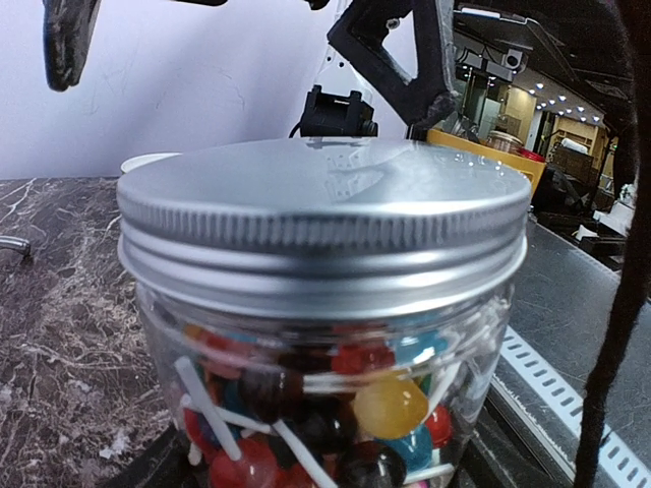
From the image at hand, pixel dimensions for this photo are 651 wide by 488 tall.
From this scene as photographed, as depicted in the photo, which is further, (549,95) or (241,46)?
(549,95)

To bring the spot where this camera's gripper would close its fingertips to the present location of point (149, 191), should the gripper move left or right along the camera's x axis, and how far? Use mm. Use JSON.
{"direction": "left", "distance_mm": 25}

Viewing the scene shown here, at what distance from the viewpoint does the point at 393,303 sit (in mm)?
38

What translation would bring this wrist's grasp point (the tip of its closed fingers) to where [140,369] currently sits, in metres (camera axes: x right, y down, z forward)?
(-0.105, 0.018, 0.085)

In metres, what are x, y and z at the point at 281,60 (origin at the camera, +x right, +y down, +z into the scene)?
(-0.062, -0.324, 0.552)

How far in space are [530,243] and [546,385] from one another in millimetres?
345

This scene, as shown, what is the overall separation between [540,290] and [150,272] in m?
0.410

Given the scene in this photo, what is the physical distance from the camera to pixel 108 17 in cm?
42.2

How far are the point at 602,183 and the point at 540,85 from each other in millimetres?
1365

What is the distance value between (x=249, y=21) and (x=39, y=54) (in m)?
0.381

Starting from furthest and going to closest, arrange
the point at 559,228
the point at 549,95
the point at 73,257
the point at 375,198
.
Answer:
the point at 549,95 > the point at 559,228 > the point at 73,257 > the point at 375,198

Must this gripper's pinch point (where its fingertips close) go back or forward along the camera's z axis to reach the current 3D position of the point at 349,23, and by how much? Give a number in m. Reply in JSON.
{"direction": "forward", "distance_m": 0.028}

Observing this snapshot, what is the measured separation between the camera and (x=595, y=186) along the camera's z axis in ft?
10.698

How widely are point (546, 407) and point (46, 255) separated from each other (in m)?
0.426

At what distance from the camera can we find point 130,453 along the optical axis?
5.04 inches

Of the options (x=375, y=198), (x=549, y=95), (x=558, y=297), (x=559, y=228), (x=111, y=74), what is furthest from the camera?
(x=549, y=95)

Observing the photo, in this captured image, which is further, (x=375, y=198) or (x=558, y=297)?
(x=558, y=297)

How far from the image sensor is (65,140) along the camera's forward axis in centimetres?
48.5

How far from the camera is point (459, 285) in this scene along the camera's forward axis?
0.131ft

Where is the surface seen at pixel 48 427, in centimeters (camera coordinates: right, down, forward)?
(-13.6, 9.2, 12.3)

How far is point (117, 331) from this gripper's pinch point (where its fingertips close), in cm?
17.2

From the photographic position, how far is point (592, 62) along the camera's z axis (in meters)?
3.707

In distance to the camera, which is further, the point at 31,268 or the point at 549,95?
the point at 549,95

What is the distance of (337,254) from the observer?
3.5 cm

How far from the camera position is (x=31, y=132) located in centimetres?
45.5

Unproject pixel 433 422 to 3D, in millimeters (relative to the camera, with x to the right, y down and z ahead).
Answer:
(18, 27, 47)

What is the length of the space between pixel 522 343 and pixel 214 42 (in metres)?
0.603
